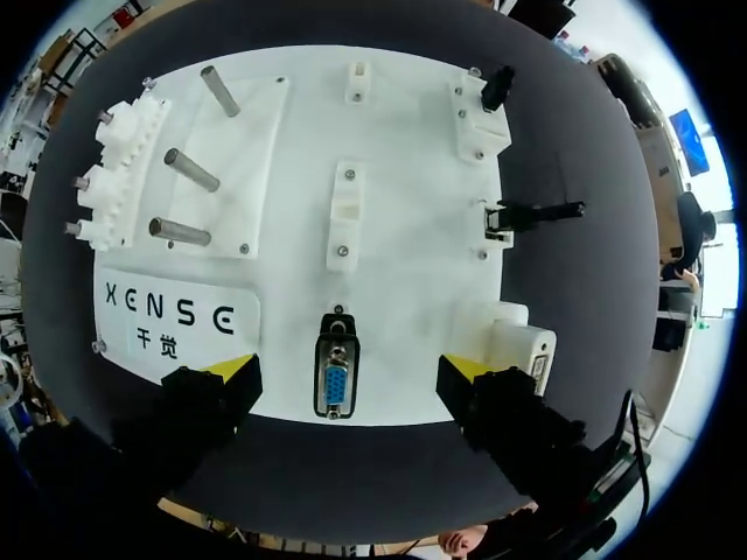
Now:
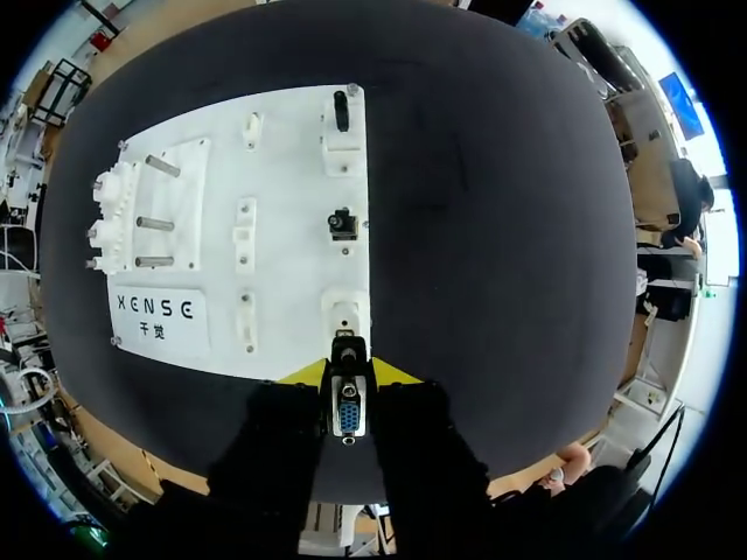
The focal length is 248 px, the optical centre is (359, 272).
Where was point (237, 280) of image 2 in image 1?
[321, 282]
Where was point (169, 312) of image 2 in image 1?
[191, 319]
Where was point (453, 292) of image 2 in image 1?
[557, 311]
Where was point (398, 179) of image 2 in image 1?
[519, 182]
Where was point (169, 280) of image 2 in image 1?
[197, 269]
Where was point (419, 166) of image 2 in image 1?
[534, 173]
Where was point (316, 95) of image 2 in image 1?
[433, 68]
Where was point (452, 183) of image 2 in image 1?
[559, 197]
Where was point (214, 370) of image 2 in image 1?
[260, 411]
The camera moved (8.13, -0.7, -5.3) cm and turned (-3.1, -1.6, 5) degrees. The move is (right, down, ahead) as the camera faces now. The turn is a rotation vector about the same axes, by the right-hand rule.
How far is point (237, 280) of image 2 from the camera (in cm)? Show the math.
Same point in image 1: (321, 282)
Lens distortion: too large to triangulate
Depth by eye ≈ 17.8 cm
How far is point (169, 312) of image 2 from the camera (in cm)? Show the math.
Same point in image 1: (191, 319)
Lens distortion: too large to triangulate
Depth by eye ≈ 17.4 cm
